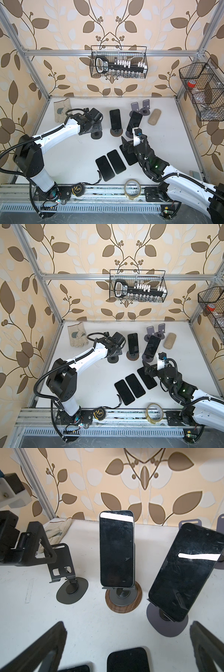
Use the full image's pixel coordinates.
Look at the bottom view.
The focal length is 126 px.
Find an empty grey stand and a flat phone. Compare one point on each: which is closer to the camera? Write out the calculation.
Empty grey stand: pixel (64, 564), depth ≈ 30.6 cm
Flat phone: pixel (127, 660), depth ≈ 22.4 cm
Compare the depths: 22.4 < 30.6
Closer: flat phone
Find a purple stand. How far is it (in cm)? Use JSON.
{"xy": [164, 627], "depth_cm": 25.7}
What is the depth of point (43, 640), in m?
0.076
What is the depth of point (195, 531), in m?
0.201
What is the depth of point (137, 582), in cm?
34.0
